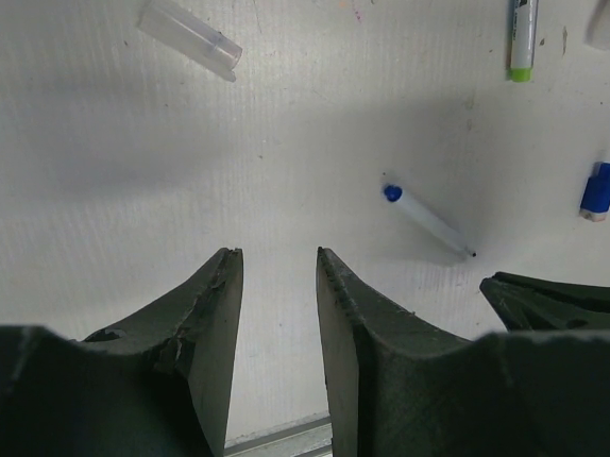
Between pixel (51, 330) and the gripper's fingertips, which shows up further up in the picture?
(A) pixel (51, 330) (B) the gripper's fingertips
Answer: (B) the gripper's fingertips
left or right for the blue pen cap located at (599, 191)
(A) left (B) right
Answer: (B) right
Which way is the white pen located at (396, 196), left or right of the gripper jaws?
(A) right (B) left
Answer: (A) right
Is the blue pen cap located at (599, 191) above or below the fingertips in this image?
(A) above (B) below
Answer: (A) above
